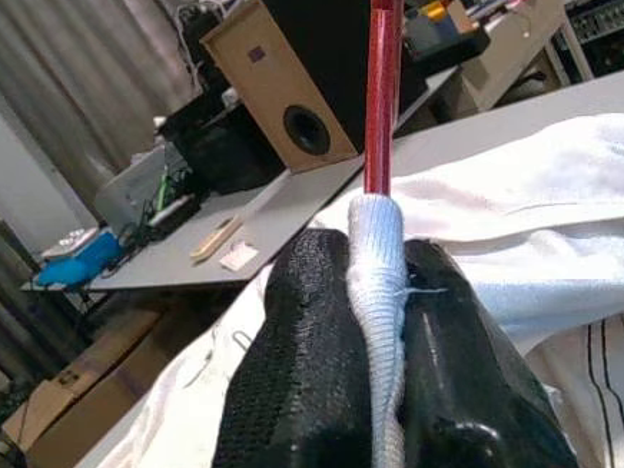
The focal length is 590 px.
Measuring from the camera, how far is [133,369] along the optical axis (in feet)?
4.538

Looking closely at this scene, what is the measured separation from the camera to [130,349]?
56.48 inches

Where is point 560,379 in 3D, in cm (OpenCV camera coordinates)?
(10.6, 6.3, 24.9)

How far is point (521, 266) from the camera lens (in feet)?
0.745

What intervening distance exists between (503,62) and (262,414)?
1379 millimetres

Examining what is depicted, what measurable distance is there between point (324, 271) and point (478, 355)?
22mm

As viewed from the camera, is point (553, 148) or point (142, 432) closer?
point (553, 148)

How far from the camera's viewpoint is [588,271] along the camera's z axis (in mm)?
212

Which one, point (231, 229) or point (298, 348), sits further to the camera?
point (231, 229)

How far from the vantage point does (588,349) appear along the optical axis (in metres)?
0.257

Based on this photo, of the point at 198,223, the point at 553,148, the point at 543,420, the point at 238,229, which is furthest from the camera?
the point at 198,223

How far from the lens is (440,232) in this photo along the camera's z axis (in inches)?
10.54

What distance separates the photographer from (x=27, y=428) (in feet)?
4.353

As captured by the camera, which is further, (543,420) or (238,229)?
(238,229)

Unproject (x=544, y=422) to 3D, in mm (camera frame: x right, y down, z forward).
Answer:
(25, 20, 62)

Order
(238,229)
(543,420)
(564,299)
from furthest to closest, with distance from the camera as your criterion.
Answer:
(238,229), (564,299), (543,420)

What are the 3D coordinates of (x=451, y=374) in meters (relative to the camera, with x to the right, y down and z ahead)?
(0.015, 0.015, 0.063)

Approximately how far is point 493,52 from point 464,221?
114.7 centimetres

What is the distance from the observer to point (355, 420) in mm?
61

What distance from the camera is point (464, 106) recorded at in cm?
127.5

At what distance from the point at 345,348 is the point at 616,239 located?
0.663 ft

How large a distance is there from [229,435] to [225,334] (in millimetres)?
279

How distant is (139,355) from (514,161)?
127.4cm
